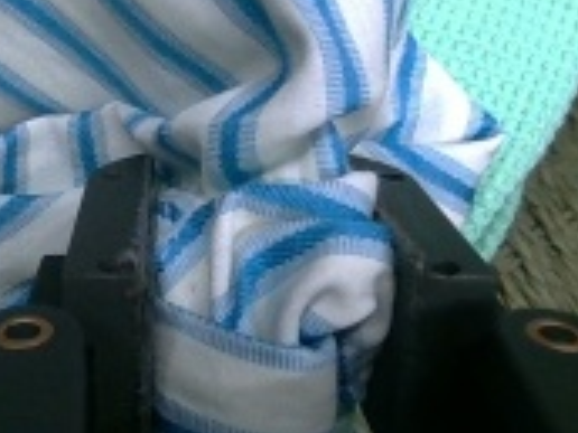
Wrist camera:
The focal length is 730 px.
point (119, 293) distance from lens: 74 millimeters
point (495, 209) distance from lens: 120 millimeters
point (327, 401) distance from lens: 82 millimeters
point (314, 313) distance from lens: 82 millimeters
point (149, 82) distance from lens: 102 millimeters
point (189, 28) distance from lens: 95 millimeters
